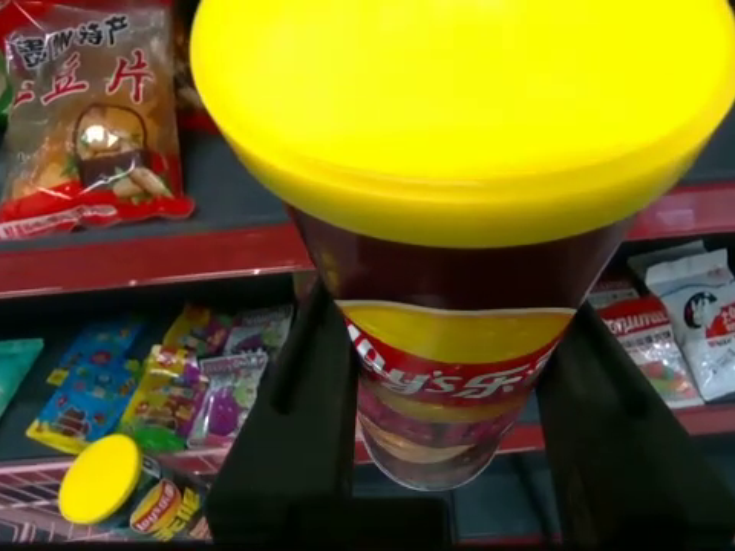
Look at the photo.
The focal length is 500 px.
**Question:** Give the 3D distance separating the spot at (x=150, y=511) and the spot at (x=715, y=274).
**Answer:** Roughly 82.5 cm

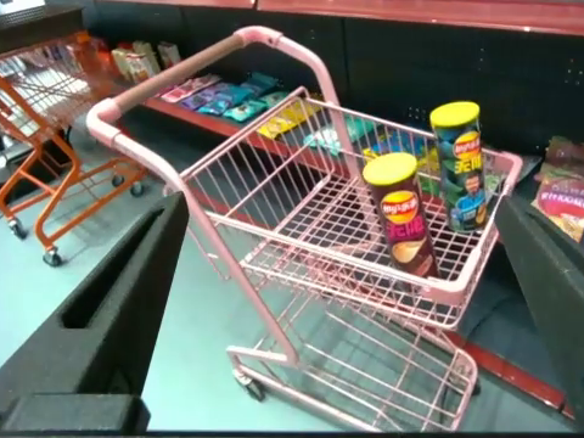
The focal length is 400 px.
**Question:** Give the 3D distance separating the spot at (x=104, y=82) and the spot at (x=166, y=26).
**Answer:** Roughly 41.5 cm

